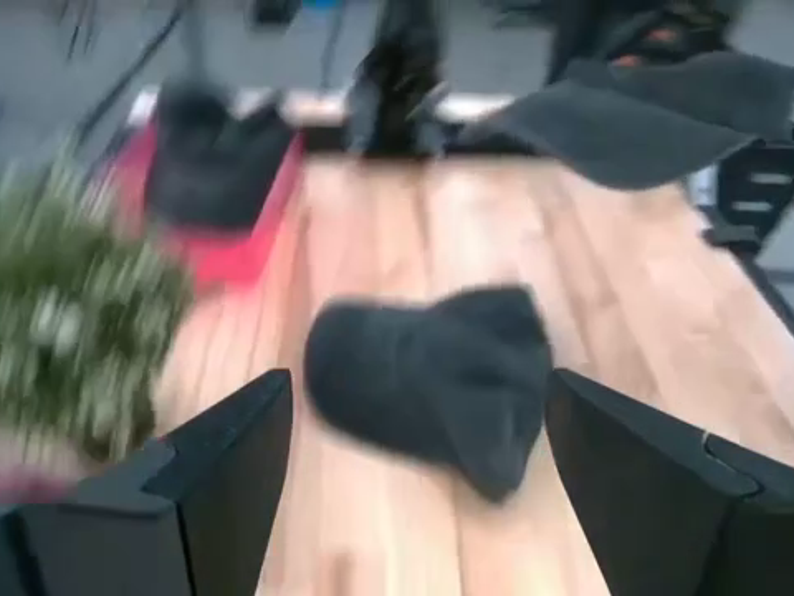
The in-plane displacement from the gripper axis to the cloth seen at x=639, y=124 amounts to 15.3 centimeters to the right and 4.7 centimeters up.
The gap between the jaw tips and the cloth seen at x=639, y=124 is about 29.6 centimeters.
